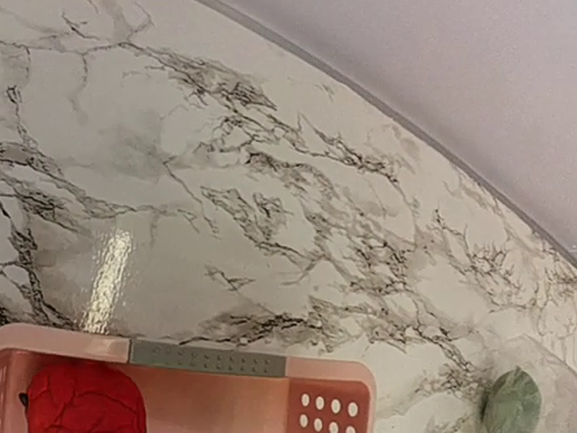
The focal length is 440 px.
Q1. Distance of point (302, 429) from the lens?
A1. About 274 mm

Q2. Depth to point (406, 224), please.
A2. About 410 mm

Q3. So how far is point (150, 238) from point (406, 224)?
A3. About 244 mm

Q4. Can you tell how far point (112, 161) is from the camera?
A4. About 271 mm

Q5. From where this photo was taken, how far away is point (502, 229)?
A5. About 517 mm

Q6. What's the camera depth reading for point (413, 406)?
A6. About 370 mm

